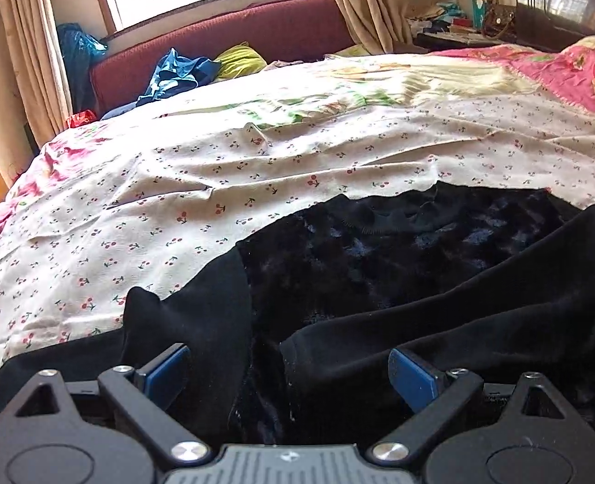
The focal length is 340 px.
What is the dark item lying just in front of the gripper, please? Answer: A black long-sleeved top
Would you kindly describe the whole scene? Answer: A gripper is facing a bed covered with a white sheet with a small red print, with a dark garment spread out on top. Behind the bed there is a maroon padded piece with a blue plastic bag and a yellow-green cushion or cloth near it. Beige curtains hang at the back, and assorted items are piled up in the far right corner.
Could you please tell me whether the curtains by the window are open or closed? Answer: The curtains are drawn open, letting daylight in.
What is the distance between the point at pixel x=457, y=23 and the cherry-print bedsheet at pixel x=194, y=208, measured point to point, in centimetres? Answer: 172.3 cm
